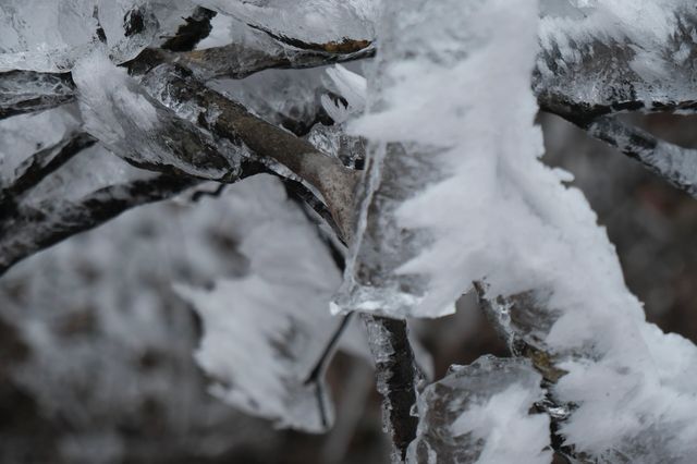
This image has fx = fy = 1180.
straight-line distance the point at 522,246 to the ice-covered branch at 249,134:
0.083 m.
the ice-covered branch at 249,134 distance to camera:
0.326 m.
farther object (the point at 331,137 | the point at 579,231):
The point at 331,137.
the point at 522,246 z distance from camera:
0.296 m.
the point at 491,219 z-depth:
0.290 m.
